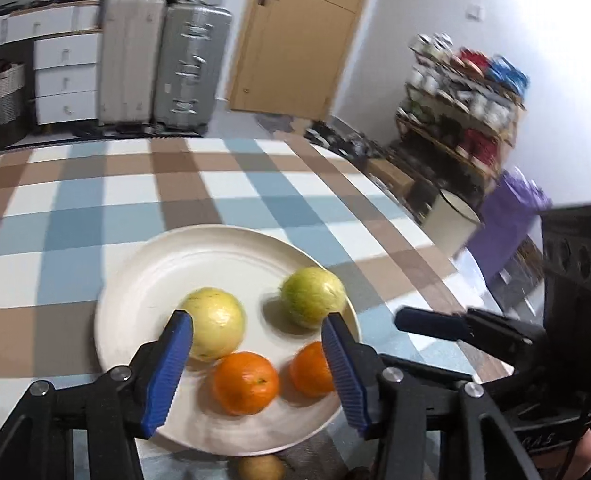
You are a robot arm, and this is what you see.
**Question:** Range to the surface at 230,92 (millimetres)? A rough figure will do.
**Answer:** 2187

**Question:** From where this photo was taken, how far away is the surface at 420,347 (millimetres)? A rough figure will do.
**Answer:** 266

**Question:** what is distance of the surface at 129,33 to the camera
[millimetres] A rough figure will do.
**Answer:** 1030

